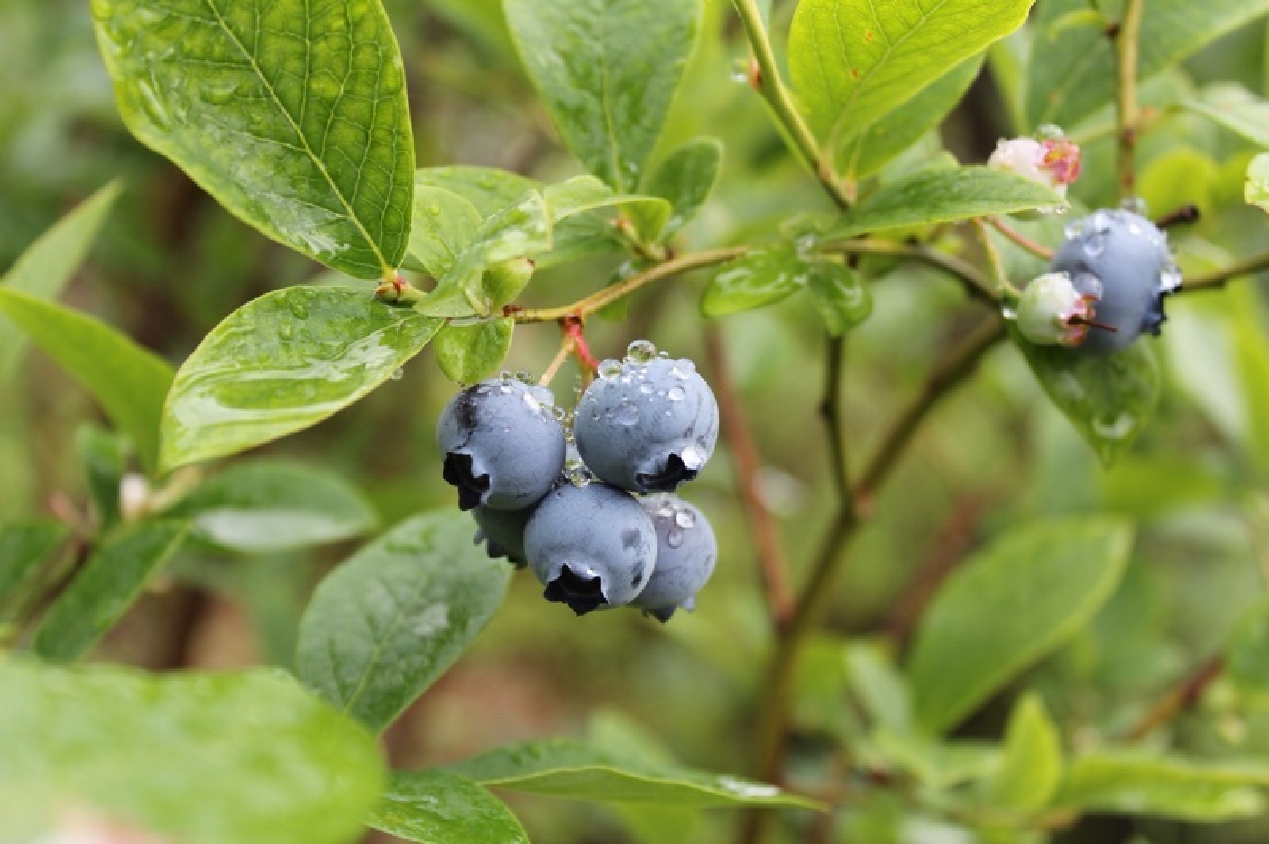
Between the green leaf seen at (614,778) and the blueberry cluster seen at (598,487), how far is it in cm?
3.2 centimeters
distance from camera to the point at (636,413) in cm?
18.3 centimeters
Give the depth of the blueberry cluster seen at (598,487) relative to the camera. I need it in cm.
18.8 centimeters
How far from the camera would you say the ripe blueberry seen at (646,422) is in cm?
18.3 centimeters
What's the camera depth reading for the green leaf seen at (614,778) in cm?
19.6 centimeters
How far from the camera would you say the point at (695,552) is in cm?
19.9 centimeters
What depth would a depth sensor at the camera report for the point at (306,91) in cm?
18.2 centimeters
